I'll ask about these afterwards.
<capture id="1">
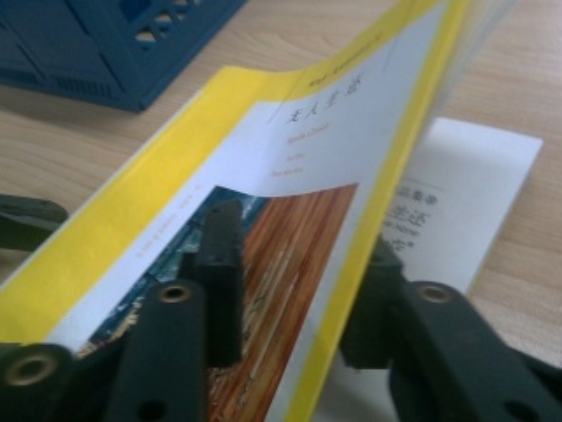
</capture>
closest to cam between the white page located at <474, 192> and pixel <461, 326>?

pixel <461, 326>

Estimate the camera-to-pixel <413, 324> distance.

6.6 cm

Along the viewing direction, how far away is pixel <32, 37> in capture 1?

20.8 cm

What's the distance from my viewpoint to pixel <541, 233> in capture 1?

13.0 cm

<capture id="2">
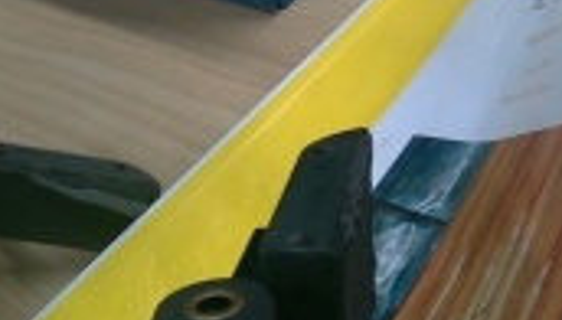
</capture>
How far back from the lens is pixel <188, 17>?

26.5 cm

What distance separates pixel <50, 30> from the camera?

29.6 cm

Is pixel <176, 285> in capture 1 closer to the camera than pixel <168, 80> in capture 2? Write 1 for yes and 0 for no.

1

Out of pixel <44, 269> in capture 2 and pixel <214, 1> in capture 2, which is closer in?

pixel <44, 269> in capture 2

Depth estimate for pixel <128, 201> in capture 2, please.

19.1 cm

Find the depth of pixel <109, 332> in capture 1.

12.0 cm

